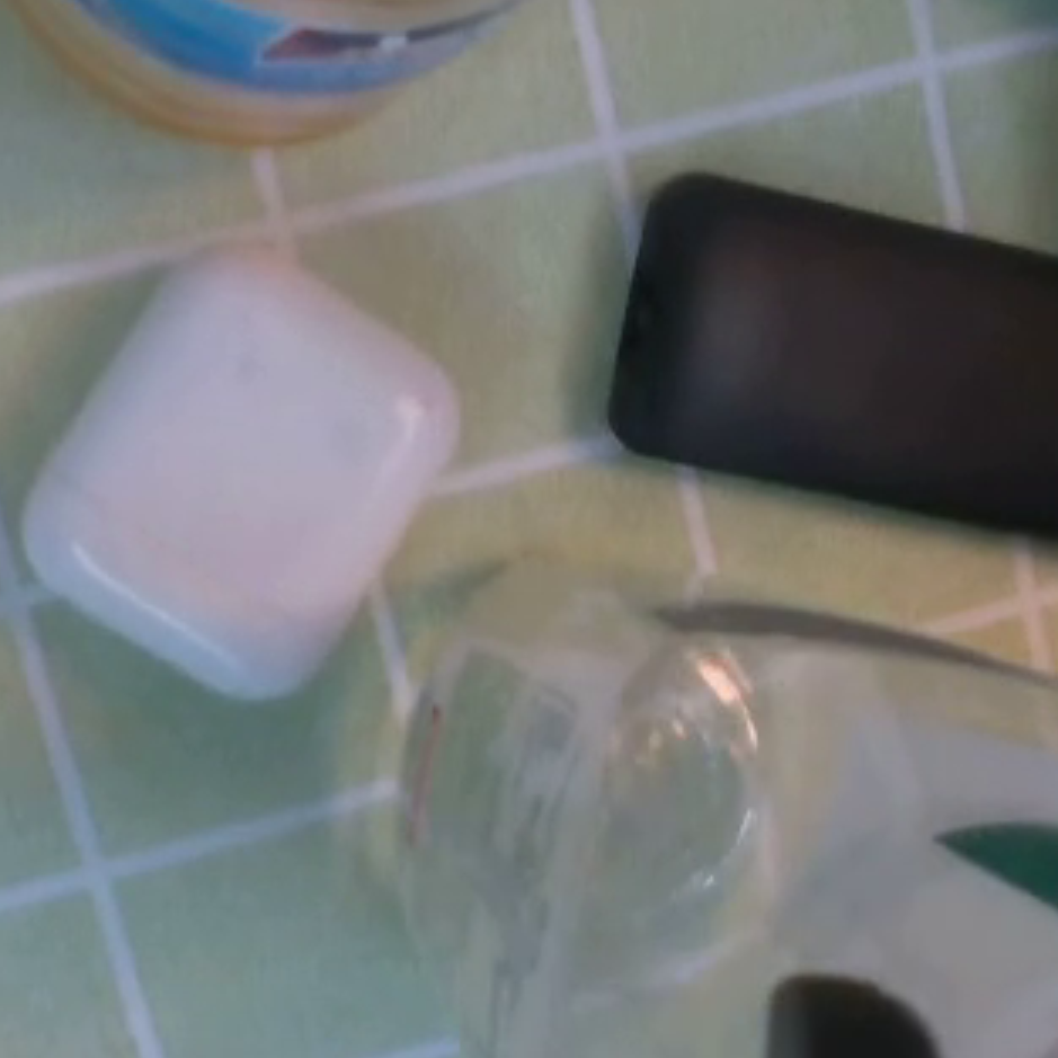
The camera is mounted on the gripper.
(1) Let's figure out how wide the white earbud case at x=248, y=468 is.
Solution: 43 mm
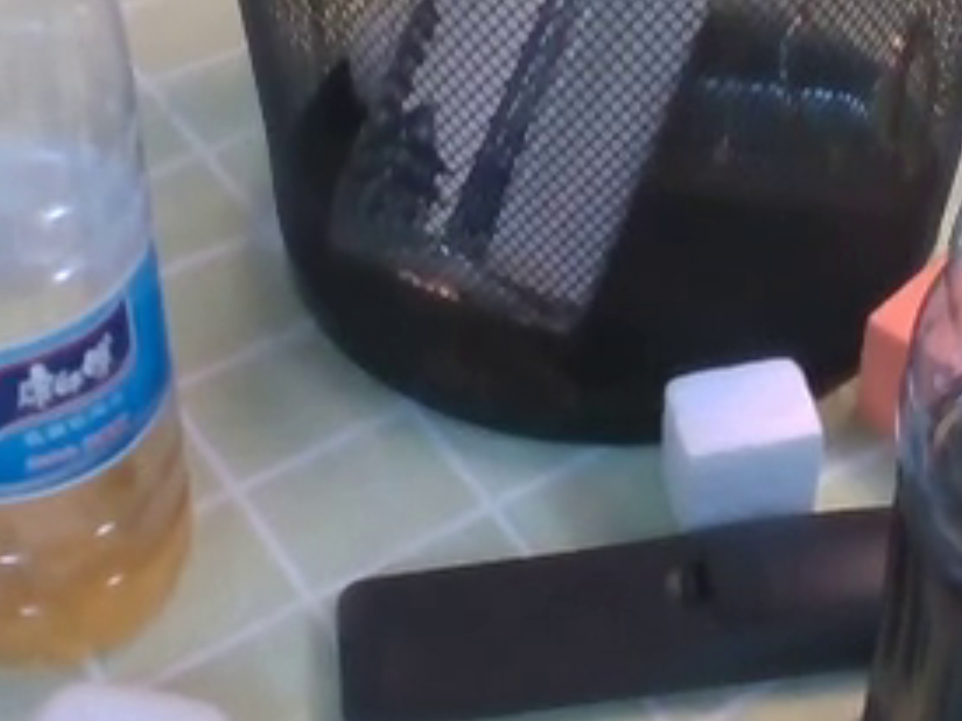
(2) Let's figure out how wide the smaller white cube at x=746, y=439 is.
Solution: 37 mm
